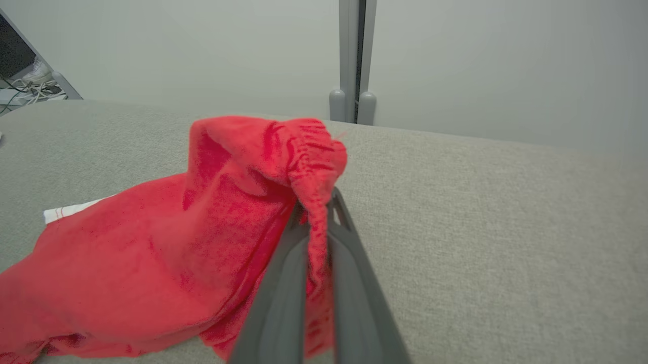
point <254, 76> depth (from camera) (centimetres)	59
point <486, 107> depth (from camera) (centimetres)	50
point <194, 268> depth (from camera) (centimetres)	12
